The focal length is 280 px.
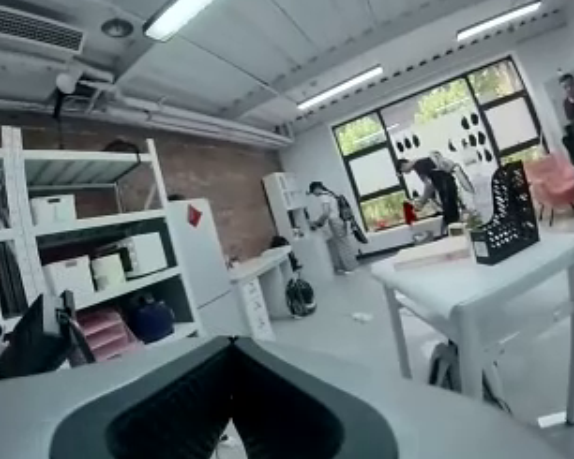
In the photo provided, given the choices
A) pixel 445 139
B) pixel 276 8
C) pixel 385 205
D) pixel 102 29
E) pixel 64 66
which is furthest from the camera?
pixel 385 205

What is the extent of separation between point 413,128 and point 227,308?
4053 millimetres

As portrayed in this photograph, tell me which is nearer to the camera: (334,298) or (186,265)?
(186,265)

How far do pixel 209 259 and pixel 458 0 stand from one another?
12.444 ft

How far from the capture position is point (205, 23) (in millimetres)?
1961

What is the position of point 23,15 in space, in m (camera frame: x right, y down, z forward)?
(-1.479, -1.221, 0.916)

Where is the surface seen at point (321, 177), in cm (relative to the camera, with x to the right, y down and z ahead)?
(65.1, -95.7, 519.7)

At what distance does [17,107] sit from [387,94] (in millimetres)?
4982

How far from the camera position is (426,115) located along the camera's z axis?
169.64 inches

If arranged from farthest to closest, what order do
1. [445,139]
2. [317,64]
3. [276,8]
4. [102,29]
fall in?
1. [445,139]
2. [317,64]
3. [276,8]
4. [102,29]

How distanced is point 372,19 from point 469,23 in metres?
1.61

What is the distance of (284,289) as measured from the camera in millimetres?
3396

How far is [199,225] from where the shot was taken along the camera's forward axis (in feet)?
7.42

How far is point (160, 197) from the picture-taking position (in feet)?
6.23

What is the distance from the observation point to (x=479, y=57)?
3.72m

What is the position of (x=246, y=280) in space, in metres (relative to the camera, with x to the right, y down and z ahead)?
(-0.380, 0.493, 2.720)

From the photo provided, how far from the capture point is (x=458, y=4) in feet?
7.95

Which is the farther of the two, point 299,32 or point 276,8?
point 299,32

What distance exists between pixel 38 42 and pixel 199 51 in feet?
5.04

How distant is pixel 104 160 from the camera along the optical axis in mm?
1560

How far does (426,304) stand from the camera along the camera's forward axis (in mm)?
912

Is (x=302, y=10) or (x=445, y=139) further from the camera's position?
(x=445, y=139)

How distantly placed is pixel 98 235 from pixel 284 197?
3120 mm
